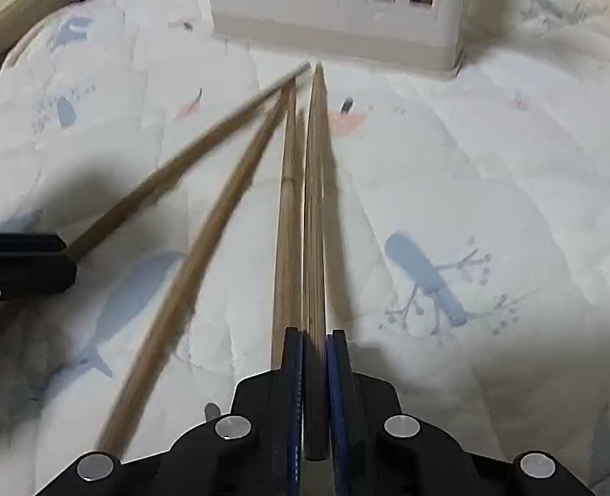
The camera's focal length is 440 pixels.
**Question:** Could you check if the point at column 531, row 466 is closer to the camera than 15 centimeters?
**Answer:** yes

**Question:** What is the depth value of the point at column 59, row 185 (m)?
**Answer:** 0.213 meters

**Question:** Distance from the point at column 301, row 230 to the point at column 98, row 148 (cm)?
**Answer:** 13.8 centimeters

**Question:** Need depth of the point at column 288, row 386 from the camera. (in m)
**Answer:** 0.093 meters

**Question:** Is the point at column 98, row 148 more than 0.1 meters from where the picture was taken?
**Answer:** yes

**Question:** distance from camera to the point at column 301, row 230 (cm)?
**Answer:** 18.0 centimeters

